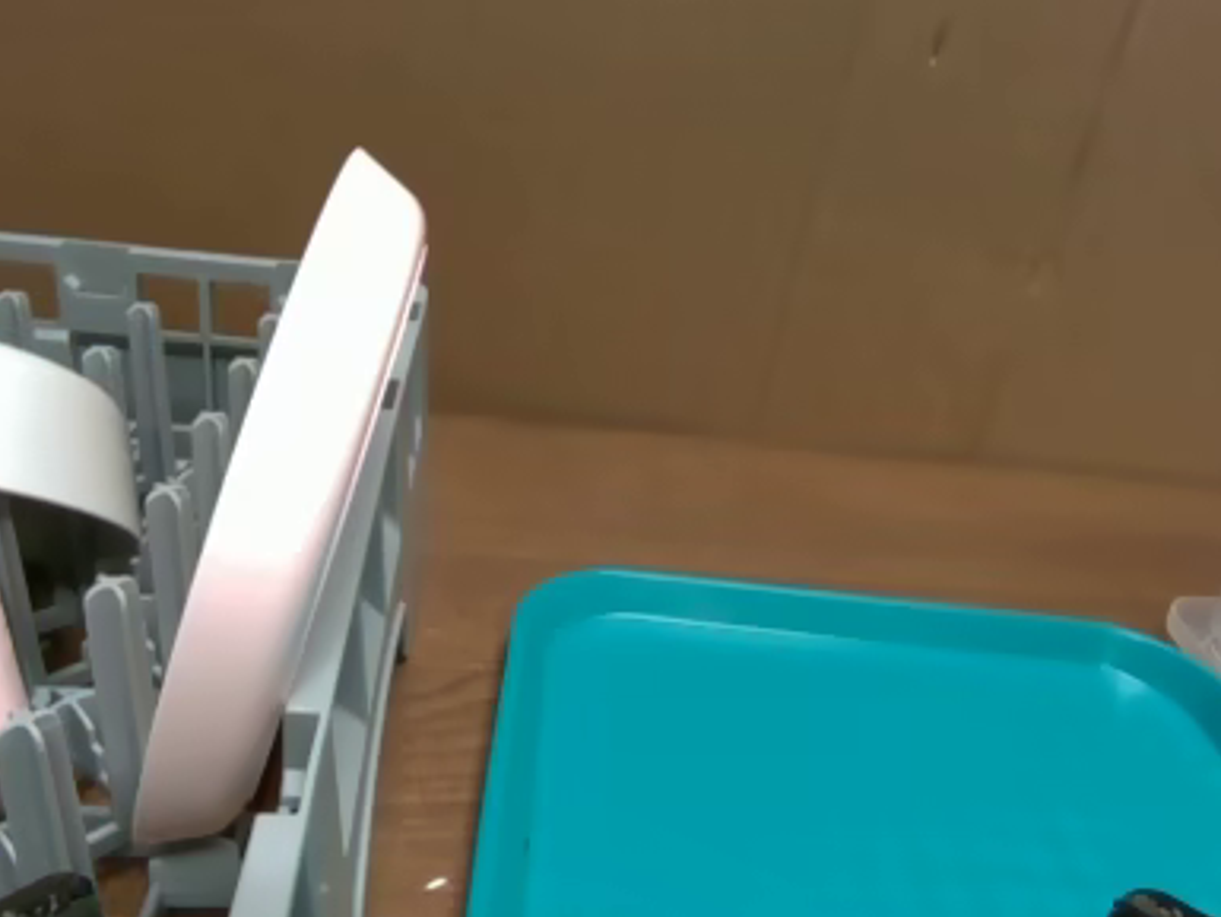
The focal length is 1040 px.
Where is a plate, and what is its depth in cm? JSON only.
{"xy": [277, 499], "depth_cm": 19.3}
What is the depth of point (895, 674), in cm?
43.1
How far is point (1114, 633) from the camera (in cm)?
45.3
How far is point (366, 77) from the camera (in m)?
0.509
